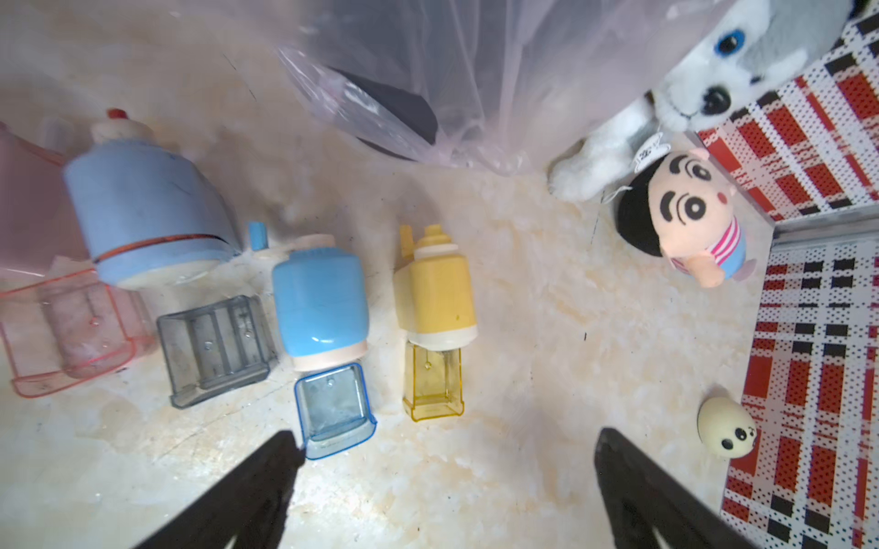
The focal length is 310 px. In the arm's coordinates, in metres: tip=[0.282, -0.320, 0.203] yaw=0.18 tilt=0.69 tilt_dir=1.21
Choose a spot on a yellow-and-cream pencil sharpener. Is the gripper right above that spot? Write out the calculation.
Yellow-and-cream pencil sharpener: pixel (435, 294)
Where the gripper would land: (358, 356)
Error right in the picture ≈ 0.041 m
Error up in the picture ≈ 0.048 m
Picture right, in the arm's axes = (cos(yaw), sin(yaw)) = (cos(0.18), sin(0.18)) = (0.984, 0.179)
Picture up, in the arm's axes = (-sin(yaw), cos(yaw)) = (-0.179, 0.984)
Move = error right · picture right + error up · picture up = 0.041 · (0.984, 0.179) + 0.048 · (-0.179, 0.984) = (0.032, 0.055) m
Target = tip + move = (0.282, -0.320) + (0.032, 0.055) = (0.314, -0.265) m
Distance to move = √(0.032² + 0.055²) = 0.064 m
Lined up (within 0.02 m)? 0.064 ≥ 0.02, so no
